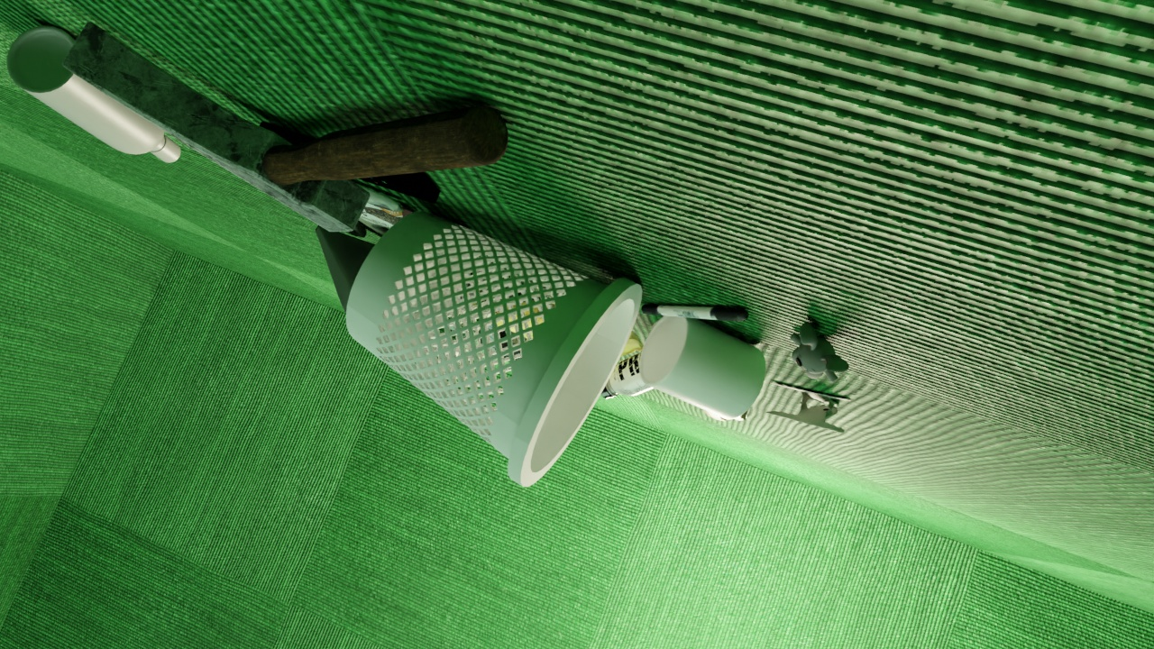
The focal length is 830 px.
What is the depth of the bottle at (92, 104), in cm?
69.5
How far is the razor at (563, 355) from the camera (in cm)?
93.9
